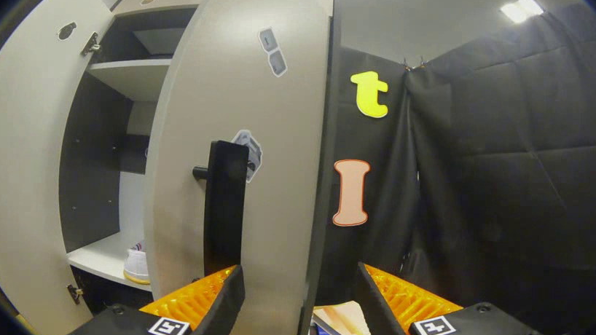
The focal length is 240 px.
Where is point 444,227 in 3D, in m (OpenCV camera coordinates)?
(0.593, 0.273, 0.779)

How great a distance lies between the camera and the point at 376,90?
3.336 ft

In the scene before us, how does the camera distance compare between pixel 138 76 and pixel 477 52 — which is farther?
pixel 477 52

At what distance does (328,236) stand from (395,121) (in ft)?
2.206

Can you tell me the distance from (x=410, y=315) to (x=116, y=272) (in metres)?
0.478

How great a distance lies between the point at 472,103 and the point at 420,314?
2.907ft

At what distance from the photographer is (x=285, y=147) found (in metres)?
0.300

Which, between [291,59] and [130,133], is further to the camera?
[130,133]

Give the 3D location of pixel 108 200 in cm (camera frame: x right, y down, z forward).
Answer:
(-50.4, 9.7, 46.1)

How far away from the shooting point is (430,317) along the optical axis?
2.77 inches

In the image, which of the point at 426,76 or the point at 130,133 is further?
the point at 426,76

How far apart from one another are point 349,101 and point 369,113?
10.9cm

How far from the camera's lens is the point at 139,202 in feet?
1.761

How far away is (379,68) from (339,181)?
692 millimetres

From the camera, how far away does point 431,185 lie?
878 millimetres

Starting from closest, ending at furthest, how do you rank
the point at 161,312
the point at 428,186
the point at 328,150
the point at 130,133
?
the point at 161,312
the point at 328,150
the point at 130,133
the point at 428,186

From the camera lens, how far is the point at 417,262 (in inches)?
35.15

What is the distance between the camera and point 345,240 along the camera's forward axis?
933 millimetres

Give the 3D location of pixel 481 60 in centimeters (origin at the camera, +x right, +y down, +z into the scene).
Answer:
(68.9, -46.1, 58.2)

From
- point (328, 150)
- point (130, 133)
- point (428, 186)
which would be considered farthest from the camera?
point (428, 186)

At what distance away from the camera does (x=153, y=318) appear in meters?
0.063

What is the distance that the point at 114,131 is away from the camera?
46.7cm

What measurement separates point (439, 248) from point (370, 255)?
1.045 feet
